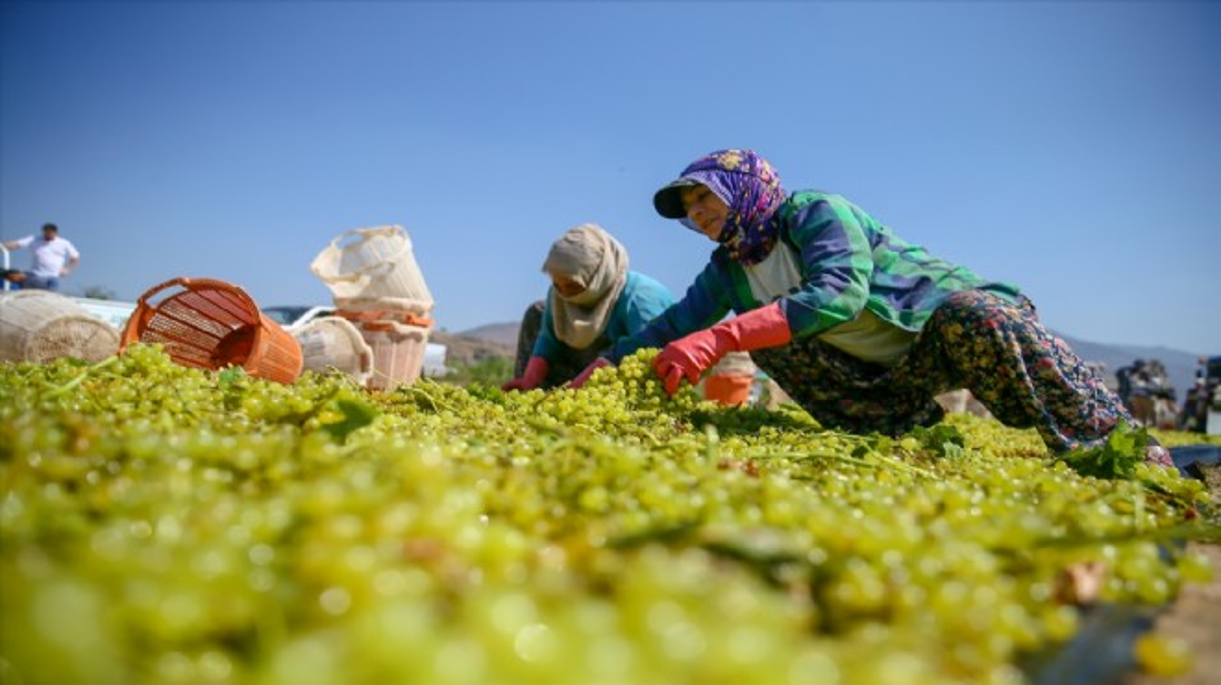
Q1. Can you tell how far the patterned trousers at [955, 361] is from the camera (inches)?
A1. 77.5 in.

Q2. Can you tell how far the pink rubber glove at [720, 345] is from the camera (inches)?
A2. 73.1 in.

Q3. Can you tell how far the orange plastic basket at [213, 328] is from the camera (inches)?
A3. 89.5 in.

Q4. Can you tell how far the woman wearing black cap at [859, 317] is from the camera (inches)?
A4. 82.2 in.

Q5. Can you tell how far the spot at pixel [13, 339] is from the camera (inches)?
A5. 99.4 in.

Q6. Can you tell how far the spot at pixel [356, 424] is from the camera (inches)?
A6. 38.8 in.

